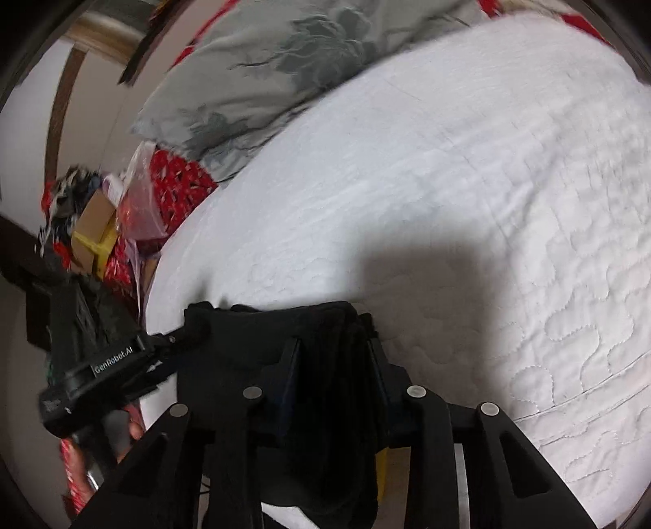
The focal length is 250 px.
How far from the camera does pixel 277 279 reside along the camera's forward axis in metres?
0.21

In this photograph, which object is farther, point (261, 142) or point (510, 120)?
point (261, 142)

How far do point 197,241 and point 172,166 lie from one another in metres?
0.29

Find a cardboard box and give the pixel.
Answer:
[96, 219]

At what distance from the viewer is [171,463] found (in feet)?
0.14

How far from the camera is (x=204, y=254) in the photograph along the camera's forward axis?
0.36 metres

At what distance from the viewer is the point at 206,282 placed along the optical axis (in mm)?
309

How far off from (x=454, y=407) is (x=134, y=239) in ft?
3.15

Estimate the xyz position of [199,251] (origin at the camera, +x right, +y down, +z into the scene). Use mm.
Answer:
(-225, -46, 383)

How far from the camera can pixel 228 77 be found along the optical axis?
271mm

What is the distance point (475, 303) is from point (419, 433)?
77 mm

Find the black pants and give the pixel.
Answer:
(284, 325)

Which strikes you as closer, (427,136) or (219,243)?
(427,136)

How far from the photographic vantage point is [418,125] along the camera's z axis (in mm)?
173

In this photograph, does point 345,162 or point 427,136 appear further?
point 345,162

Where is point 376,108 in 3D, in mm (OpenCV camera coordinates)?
(47, -181, 218)

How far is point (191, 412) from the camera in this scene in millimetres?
65

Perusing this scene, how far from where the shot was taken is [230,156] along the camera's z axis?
16.52 inches

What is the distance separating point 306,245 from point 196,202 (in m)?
0.58
